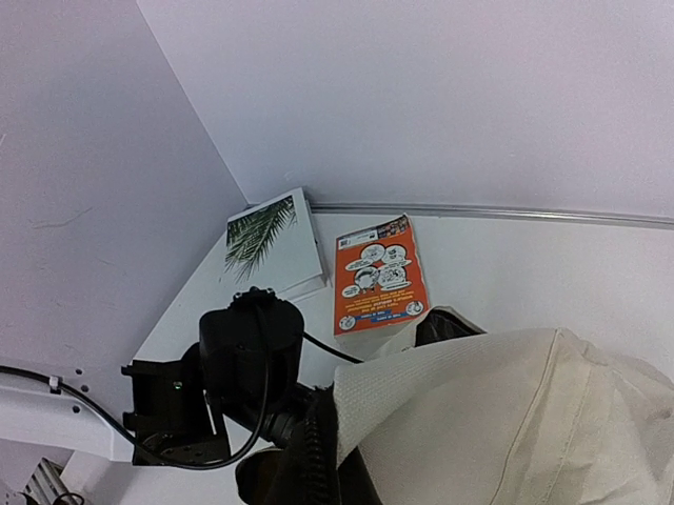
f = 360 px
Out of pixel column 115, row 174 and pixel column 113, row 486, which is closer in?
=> pixel column 113, row 486
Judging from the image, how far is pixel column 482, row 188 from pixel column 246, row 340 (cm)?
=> 50.4cm
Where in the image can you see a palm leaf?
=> column 259, row 233
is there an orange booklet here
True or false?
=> true
